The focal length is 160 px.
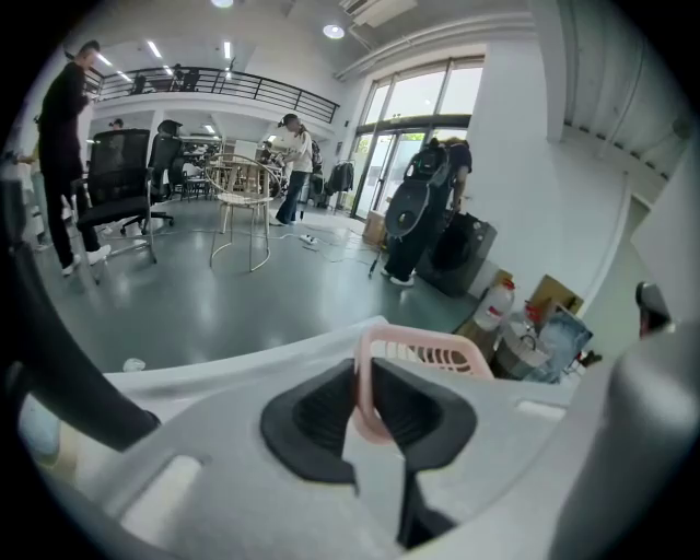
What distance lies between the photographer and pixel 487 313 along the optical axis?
4.457ft

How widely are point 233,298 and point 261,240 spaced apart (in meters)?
0.945

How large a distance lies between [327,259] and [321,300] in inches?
25.01

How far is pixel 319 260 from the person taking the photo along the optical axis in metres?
1.512

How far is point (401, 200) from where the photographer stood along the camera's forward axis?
3.887 feet

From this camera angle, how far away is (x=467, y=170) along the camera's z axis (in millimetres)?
1021

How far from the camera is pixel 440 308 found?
137.4cm

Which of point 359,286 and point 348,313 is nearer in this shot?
point 348,313

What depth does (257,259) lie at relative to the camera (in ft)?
3.980

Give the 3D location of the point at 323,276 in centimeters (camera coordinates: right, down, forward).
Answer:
(-26.4, 0.2, 129.3)

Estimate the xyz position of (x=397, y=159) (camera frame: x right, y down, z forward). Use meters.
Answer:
(0.875, -2.500, 3.053)

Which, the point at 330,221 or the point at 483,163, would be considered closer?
the point at 483,163

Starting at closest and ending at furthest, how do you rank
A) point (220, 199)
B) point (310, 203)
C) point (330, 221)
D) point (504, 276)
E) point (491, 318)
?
point (220, 199)
point (491, 318)
point (504, 276)
point (330, 221)
point (310, 203)

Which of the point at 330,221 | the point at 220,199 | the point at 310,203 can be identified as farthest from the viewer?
the point at 310,203

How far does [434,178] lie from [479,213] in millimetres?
1387

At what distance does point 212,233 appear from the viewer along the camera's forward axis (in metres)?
1.362

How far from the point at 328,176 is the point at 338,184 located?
3.294 feet

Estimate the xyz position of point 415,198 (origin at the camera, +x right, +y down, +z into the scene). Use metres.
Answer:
(0.430, -0.570, 1.115)

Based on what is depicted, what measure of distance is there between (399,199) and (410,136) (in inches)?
112.43

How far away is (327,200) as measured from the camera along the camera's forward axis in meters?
4.508

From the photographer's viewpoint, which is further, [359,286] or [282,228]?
[282,228]

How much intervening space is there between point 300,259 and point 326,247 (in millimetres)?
485

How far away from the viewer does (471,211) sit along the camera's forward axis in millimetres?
1939
